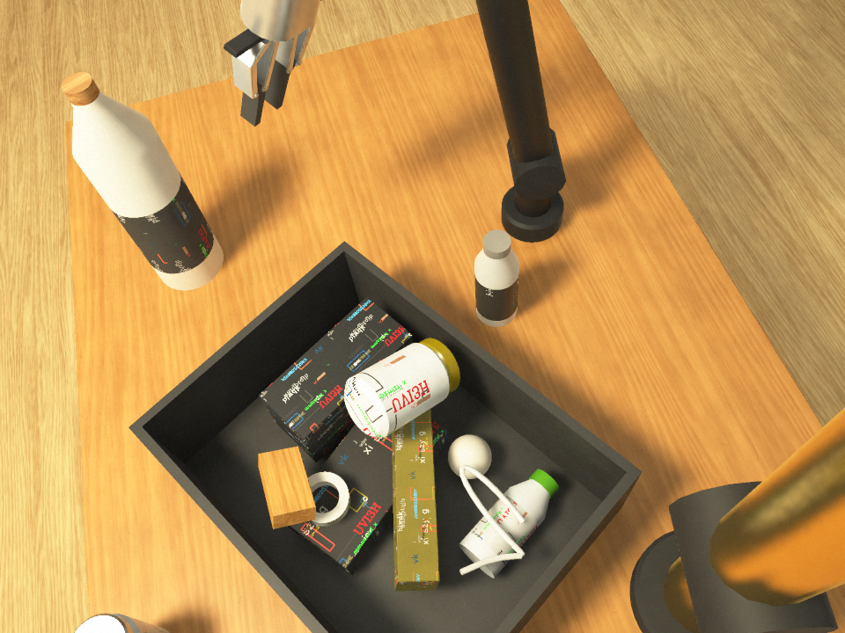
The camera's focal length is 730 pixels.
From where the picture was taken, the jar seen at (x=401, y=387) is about 0.687 m away.
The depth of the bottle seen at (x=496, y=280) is 0.799 m.
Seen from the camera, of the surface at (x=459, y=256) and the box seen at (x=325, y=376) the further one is the surface at (x=459, y=256).
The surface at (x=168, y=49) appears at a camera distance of 2.208 m.
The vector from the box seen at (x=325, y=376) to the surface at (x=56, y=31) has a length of 2.093 m.
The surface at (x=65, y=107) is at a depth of 2.117 m.
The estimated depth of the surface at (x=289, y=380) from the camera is 0.767 m.
